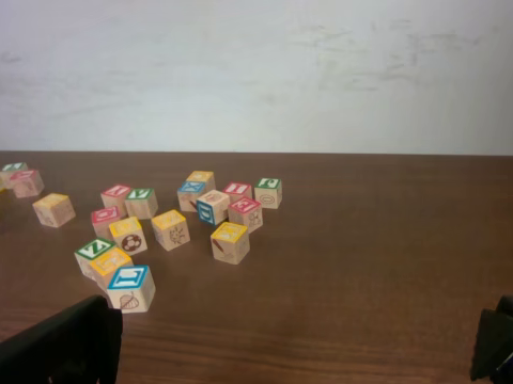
**Is the plain wooden cube at (231, 244) less than 20 millimeters wide from edge to edge?**
no

**The yellow-faced cube at (126, 228) doesn't move. Which way, right or left, does the plain wooden cube at (231, 244) need to travel in the image to reach it?**
left

